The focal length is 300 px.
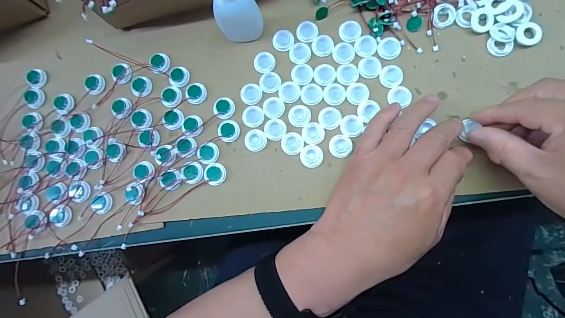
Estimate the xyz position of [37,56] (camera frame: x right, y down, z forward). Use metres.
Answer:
(-0.287, -0.121, 0.347)

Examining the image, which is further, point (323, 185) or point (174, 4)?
point (174, 4)

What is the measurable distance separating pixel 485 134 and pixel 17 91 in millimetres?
483

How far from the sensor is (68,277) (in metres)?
1.025

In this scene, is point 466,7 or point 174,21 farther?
point 174,21

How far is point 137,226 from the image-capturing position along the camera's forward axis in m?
0.309

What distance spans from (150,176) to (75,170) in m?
0.087

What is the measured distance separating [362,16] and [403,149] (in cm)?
15.6

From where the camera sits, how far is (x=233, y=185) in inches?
12.24

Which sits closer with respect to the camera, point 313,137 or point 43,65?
point 313,137

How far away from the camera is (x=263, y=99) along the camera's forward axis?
0.319m

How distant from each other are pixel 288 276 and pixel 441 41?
27.5cm

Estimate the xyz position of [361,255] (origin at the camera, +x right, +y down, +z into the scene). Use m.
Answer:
(0.066, 0.080, 0.249)

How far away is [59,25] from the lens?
1.157ft

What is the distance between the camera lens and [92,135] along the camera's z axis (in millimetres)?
327

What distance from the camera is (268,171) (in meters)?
0.309

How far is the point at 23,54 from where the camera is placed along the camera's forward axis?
0.348m

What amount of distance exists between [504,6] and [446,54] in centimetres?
6.8

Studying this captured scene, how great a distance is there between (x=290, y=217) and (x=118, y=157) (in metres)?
0.195

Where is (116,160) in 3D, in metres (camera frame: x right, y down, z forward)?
(-0.179, 0.001, 0.319)

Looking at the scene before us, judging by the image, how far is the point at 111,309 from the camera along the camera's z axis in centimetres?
71.3
